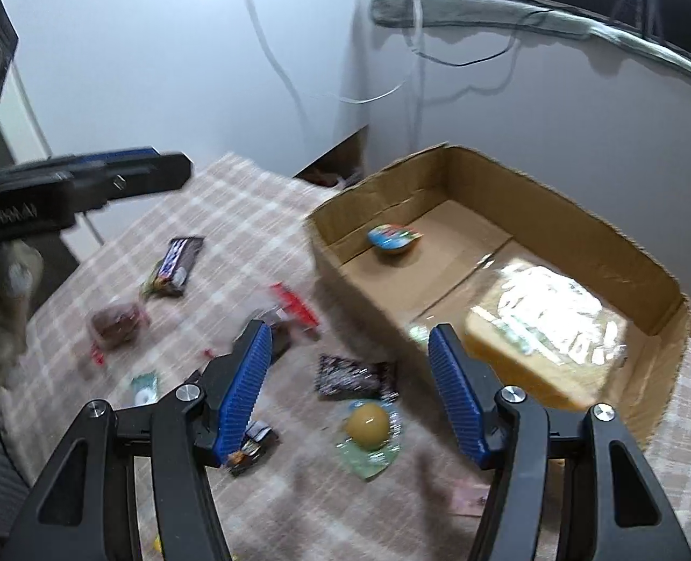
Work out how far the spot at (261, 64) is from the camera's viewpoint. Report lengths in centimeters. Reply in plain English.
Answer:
The camera is separated from the spot at (261, 64) by 43.3 cm.
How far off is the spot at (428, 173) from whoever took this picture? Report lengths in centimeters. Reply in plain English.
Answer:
Along the camera's viewing axis, the spot at (428, 173) is 28.8 cm out.
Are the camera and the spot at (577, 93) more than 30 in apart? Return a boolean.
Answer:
False
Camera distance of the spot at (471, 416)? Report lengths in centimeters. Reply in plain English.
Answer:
The spot at (471, 416) has a depth from the camera of 7.5 cm.
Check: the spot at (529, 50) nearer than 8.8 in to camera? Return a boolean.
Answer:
False
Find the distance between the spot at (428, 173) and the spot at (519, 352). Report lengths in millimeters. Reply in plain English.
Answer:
The distance of the spot at (428, 173) from the spot at (519, 352) is about 185 mm.
